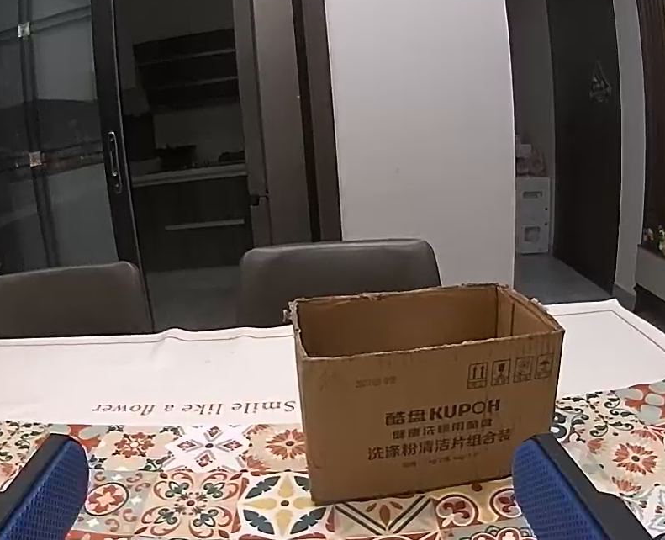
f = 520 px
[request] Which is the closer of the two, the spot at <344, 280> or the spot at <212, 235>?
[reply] The spot at <344, 280>.
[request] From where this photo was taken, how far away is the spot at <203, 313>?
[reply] About 2.91 m.
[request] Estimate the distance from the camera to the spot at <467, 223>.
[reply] About 1.67 m.
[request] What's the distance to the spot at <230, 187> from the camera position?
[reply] About 3.52 m.
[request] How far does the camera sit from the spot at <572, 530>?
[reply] About 0.08 m.
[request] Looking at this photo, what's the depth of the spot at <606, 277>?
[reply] About 2.97 m.
